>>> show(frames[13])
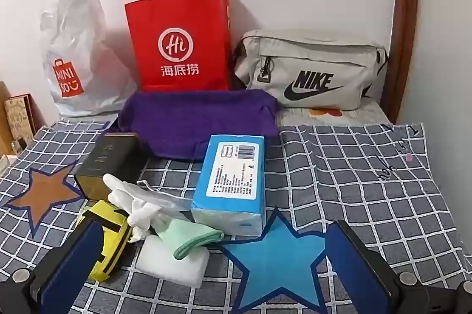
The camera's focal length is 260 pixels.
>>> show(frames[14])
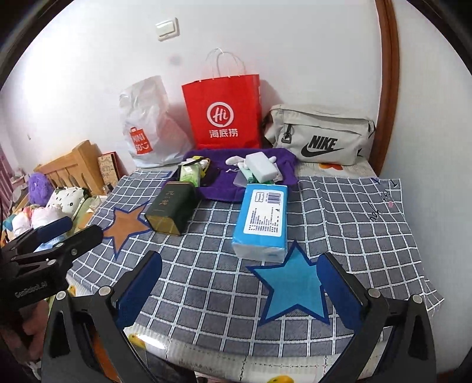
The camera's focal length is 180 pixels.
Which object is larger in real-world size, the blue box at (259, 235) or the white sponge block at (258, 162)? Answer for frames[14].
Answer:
blue box
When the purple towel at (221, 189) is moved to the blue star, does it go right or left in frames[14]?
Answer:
right
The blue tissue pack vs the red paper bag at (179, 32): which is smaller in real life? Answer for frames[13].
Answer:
blue tissue pack
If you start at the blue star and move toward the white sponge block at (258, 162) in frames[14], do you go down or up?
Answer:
up
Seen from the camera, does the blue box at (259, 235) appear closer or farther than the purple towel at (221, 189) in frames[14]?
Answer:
closer
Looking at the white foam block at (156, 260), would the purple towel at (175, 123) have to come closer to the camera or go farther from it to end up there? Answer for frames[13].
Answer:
closer
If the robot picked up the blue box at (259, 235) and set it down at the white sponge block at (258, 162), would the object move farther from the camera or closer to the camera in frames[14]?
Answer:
farther
